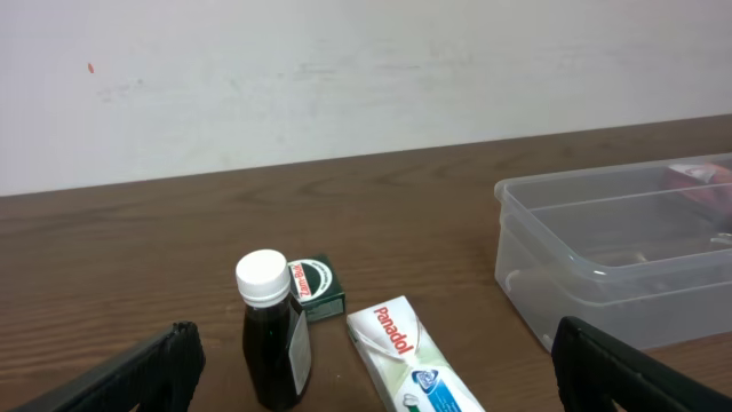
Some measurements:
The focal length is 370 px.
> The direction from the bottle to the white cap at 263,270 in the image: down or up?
up
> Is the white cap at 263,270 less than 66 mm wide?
Yes
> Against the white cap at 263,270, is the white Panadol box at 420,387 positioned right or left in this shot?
right
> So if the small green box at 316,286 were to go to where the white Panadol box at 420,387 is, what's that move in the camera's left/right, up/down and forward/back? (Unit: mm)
77 to the right, then 44 down, then 90 back
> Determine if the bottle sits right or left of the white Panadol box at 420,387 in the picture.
left
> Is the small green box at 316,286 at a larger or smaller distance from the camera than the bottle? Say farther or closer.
farther
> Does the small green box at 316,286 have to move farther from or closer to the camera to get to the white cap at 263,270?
closer
